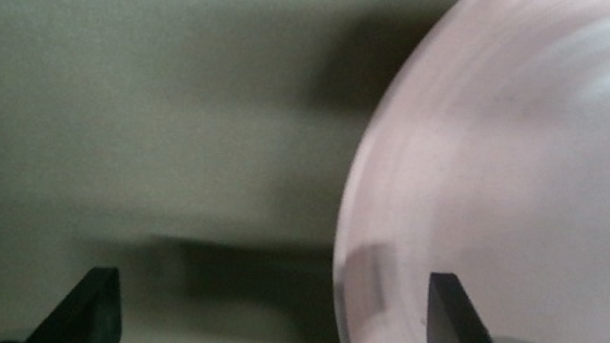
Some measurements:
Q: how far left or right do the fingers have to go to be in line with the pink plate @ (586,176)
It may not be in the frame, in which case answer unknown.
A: Right: 9.2 cm
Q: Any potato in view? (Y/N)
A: N
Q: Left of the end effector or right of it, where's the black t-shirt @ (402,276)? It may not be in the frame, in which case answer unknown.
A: unknown
